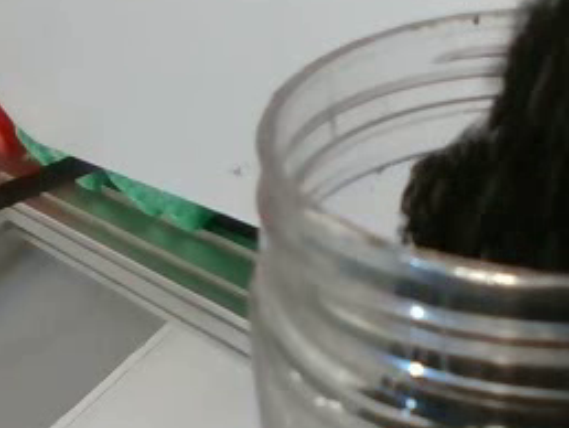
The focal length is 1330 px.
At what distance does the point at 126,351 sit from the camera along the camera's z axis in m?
0.999

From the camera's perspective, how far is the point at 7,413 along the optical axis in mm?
1004

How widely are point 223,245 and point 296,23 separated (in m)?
0.438

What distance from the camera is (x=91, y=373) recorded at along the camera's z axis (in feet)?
3.277

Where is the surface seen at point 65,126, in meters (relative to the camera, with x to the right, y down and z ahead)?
(-0.131, -0.052, 0.800)

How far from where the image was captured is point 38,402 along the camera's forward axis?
0.997 m

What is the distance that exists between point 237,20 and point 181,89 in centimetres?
9.7

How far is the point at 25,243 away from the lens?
3.918ft

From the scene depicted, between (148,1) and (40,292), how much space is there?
1.913 feet

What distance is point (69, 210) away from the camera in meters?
1.074

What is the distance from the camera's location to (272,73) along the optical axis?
1.763 ft

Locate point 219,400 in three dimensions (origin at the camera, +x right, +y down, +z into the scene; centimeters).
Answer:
(-4.4, 12.8, 90.4)

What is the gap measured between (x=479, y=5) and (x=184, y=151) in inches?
11.70

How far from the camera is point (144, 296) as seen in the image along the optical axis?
0.992 meters
